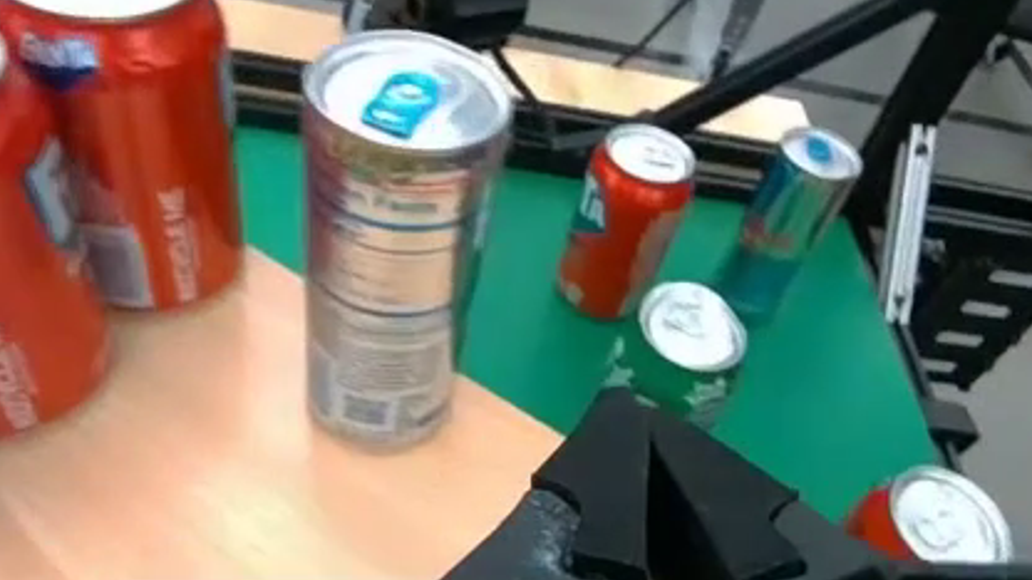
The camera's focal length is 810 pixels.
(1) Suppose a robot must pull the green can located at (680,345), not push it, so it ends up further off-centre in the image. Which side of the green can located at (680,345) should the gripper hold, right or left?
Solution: right
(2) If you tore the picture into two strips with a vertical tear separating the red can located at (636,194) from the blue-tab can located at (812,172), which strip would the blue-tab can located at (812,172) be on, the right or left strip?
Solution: right
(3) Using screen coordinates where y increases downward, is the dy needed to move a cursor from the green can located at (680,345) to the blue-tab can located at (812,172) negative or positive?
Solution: negative
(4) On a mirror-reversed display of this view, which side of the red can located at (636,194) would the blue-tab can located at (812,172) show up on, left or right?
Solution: left
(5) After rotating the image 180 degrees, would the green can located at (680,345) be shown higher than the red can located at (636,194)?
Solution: yes
